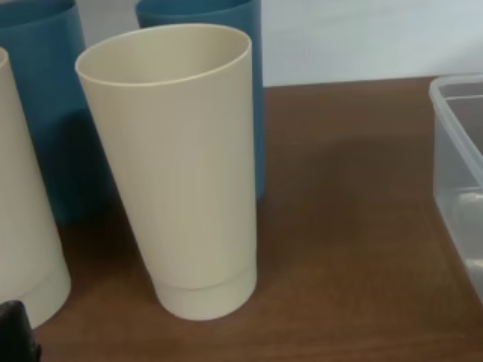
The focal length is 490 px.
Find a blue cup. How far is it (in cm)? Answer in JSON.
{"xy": [38, 44], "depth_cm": 33.2}
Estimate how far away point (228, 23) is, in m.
0.32
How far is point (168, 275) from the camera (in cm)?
29.2
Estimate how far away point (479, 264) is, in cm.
30.7
